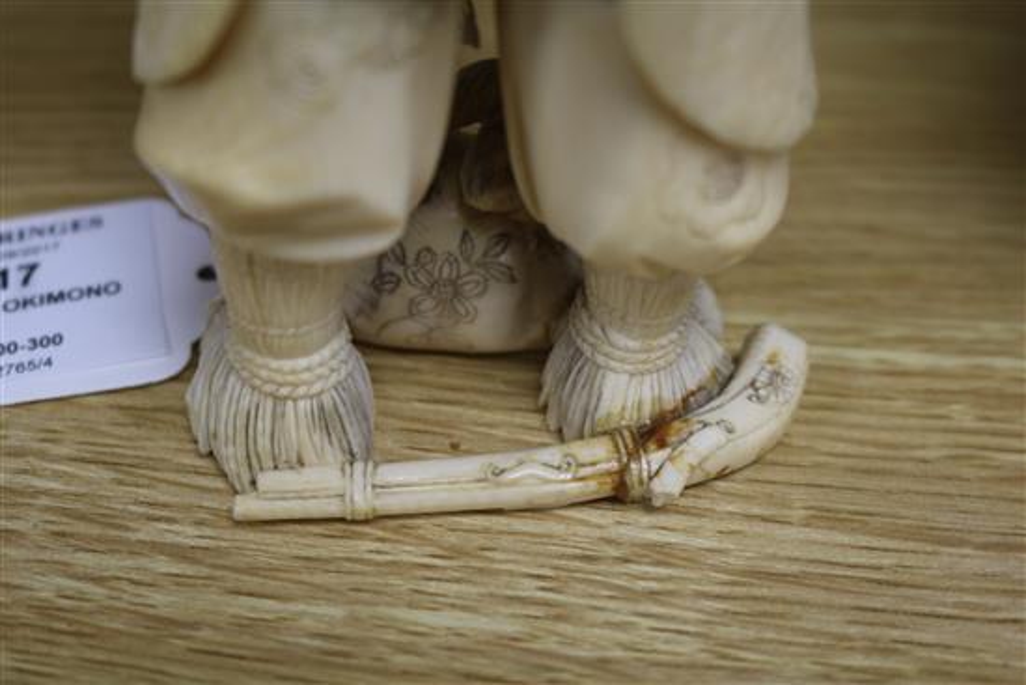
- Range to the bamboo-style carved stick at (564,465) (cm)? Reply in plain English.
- In this image, the depth of the bamboo-style carved stick at (564,465) is roughly 23.8 centimetres.
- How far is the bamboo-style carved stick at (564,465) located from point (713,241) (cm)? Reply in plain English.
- Going straight from the bamboo-style carved stick at (564,465) to point (713,241) covers 3.5 centimetres.
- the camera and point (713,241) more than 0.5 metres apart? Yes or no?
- No.
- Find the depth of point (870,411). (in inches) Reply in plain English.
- Point (870,411) lies at roughly 10.1 inches from the camera.
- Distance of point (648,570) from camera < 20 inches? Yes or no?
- Yes.
